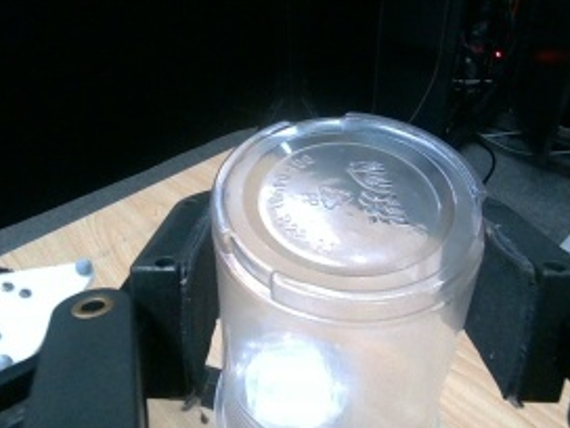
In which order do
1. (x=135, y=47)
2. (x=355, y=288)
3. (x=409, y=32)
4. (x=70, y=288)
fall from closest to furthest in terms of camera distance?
(x=355, y=288), (x=70, y=288), (x=135, y=47), (x=409, y=32)

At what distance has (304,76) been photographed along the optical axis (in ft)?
5.066

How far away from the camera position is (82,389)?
2.09 inches

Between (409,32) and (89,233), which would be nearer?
(89,233)

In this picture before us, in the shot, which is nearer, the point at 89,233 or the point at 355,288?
the point at 355,288

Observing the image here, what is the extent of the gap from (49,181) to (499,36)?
1723mm

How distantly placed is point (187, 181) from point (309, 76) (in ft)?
3.464

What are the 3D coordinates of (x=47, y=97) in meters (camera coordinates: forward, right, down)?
(0.940, -0.492, -0.241)

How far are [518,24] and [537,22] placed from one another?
0.439ft

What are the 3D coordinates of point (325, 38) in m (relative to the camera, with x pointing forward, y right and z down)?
(1.556, 0.141, -0.603)

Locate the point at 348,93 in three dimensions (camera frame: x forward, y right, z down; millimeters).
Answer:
(1627, 229, -433)

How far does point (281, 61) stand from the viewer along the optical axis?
1.475 meters

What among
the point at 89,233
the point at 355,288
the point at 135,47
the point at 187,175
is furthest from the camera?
the point at 135,47

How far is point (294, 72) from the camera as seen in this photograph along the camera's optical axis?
4.921 ft

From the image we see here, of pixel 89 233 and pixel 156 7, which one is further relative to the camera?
pixel 156 7

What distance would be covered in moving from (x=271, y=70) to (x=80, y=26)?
0.635 meters

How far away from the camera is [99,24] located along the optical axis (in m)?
0.960

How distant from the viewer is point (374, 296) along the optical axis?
0.234 feet

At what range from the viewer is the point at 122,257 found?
50.4cm

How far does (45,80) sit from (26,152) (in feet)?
0.508

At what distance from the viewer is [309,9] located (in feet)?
4.689

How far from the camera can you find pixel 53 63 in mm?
922

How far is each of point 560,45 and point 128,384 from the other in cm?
174.8
